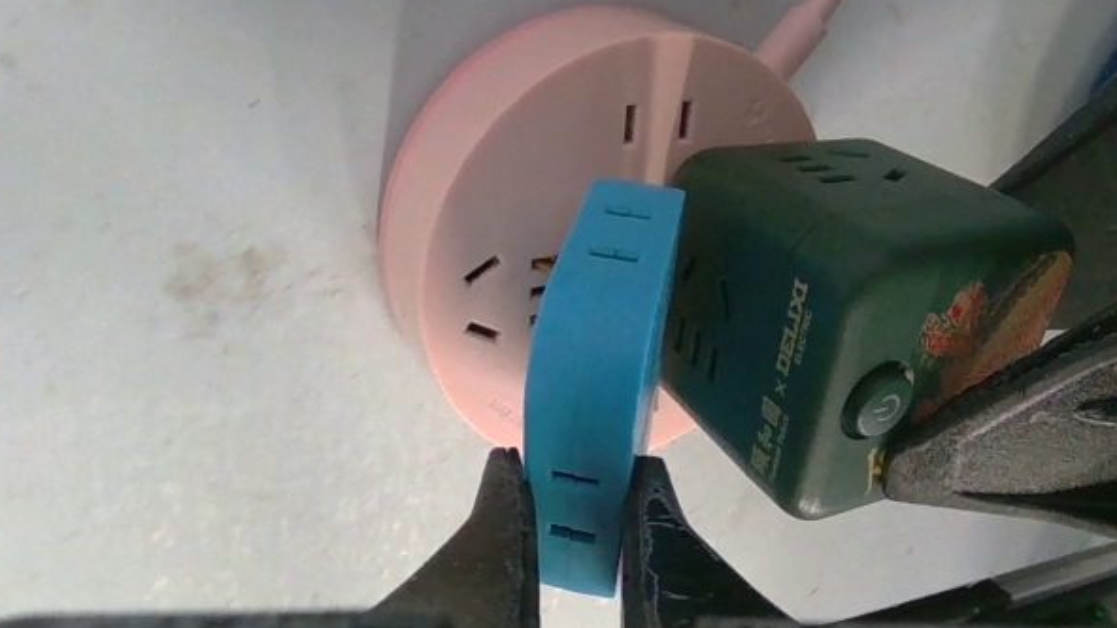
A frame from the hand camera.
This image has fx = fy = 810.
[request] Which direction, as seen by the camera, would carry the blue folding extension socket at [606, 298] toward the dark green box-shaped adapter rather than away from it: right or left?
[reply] right
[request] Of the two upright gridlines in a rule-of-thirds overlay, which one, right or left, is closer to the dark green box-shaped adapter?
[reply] right
